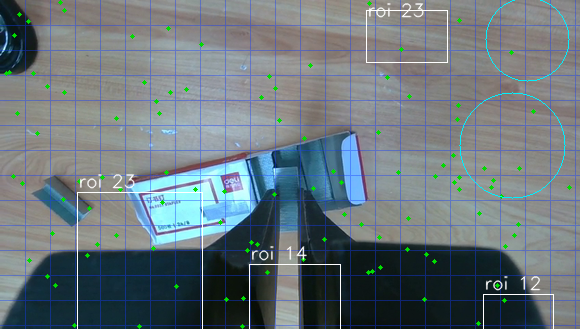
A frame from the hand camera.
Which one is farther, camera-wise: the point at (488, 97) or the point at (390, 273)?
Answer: The point at (488, 97)
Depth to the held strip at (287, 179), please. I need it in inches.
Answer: About 5.9in
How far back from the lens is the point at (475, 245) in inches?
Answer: About 7.0in
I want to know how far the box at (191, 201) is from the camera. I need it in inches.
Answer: About 6.2in
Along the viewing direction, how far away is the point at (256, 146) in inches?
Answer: About 6.3in
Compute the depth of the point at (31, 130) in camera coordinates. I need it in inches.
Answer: About 6.4in
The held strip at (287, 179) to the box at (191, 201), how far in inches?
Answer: About 2.1in
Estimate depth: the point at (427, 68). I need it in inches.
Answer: About 5.7in
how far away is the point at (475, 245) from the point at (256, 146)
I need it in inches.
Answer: About 5.7in
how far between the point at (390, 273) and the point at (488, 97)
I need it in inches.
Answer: About 6.0in
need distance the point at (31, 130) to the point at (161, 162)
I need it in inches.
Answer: About 3.0in
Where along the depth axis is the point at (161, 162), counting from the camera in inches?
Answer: About 6.5in
